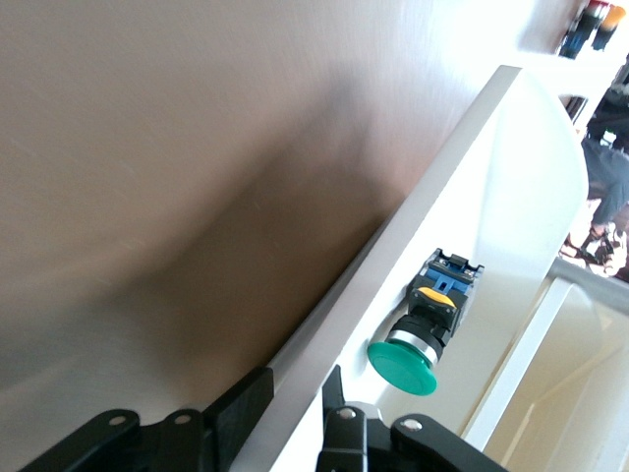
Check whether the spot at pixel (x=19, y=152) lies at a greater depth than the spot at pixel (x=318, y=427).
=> no
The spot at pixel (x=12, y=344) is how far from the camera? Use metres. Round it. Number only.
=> 0.15
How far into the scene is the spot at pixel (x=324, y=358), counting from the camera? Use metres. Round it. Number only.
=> 0.13
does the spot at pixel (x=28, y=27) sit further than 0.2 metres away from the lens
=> no
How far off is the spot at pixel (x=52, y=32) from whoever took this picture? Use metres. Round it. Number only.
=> 0.11
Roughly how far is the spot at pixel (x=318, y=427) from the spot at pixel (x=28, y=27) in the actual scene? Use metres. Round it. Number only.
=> 0.18
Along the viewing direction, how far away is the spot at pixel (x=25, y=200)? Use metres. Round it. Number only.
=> 0.12
